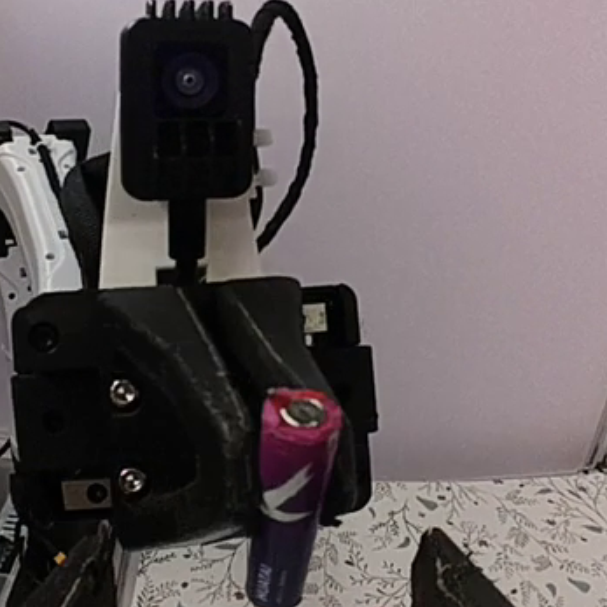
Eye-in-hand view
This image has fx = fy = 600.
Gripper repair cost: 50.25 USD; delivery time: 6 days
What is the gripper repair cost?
The gripper repair cost is 50.25 USD.
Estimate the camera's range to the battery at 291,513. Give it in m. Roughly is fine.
0.08m
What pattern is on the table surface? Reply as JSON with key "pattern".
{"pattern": "leafy floral print"}
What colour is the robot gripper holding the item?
Mostly black
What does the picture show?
A black robot gripper with a camera mounted on it is by a pink and purple battery, above a white surface with a leafy print.
